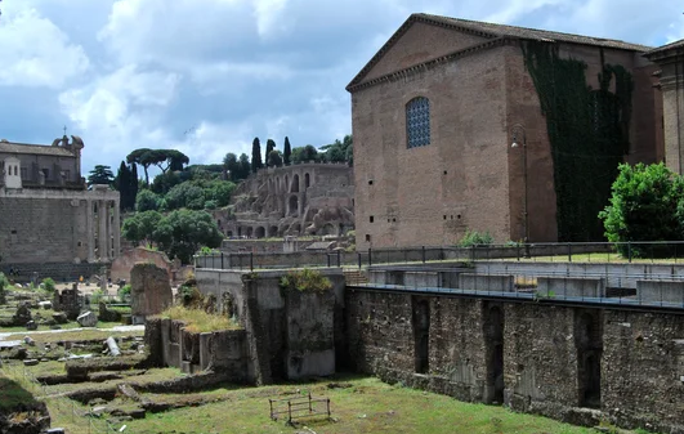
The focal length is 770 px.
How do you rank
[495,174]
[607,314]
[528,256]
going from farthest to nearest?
[495,174] → [528,256] → [607,314]

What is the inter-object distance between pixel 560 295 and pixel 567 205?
21.5 metres

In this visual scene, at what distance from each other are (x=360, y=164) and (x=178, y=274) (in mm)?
15789

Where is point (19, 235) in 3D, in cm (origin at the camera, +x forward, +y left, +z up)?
(6681, 2803, -157)

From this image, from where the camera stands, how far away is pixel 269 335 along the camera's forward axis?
2179 cm

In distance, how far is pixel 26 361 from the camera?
76.6 feet

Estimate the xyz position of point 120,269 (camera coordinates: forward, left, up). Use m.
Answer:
(58.82, 16.93, -4.04)

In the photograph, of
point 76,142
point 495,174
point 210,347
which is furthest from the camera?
point 76,142

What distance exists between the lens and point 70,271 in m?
68.5

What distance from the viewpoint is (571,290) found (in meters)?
16.0

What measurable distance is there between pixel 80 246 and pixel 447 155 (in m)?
43.1

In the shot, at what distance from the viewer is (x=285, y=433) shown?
51.6ft

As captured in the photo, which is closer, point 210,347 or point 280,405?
point 280,405

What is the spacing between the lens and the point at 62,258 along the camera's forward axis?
68672mm

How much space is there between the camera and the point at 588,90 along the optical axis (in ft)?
124

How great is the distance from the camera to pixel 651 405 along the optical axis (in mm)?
14104

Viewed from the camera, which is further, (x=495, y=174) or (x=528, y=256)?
(x=495, y=174)

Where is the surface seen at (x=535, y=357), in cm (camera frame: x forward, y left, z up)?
(1636, -406, -295)

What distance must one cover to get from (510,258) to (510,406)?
1240cm

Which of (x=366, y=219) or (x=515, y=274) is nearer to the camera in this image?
(x=515, y=274)

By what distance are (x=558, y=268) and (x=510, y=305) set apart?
5.99 metres

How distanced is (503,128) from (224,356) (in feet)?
64.0

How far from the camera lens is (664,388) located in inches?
548
